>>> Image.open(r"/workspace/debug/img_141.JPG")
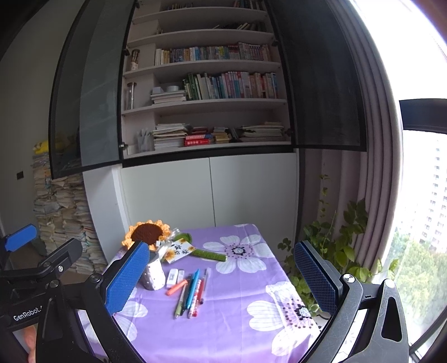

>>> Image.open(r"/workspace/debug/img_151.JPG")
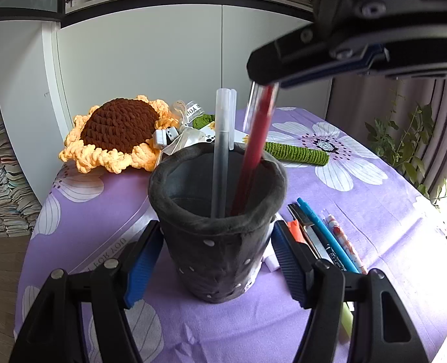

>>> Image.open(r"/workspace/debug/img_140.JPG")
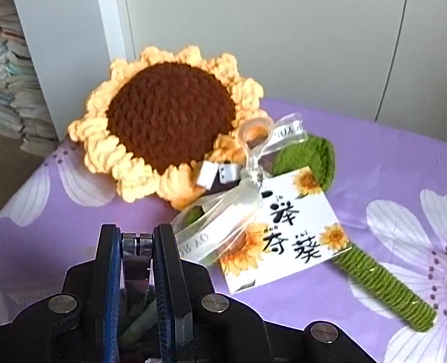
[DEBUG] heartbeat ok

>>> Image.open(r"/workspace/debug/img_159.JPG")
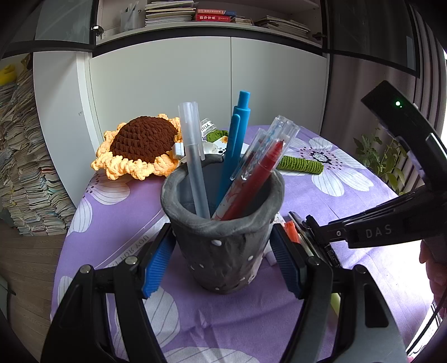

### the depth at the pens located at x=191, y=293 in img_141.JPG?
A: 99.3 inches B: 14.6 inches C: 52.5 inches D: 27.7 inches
B

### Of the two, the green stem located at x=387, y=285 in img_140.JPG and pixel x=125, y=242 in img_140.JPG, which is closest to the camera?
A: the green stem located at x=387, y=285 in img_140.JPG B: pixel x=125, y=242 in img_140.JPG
B

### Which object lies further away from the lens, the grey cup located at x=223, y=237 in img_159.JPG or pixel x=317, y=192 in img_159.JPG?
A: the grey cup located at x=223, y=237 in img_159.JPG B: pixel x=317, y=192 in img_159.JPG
B

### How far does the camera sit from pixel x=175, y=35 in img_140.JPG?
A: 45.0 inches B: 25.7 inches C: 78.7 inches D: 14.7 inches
B

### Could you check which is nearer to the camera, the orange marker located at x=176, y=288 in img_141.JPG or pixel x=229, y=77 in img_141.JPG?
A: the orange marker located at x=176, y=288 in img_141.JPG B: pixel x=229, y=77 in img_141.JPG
A

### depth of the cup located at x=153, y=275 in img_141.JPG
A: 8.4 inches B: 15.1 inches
B

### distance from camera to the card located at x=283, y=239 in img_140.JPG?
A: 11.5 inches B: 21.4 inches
A

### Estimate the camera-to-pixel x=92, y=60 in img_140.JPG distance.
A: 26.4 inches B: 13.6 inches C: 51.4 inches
A

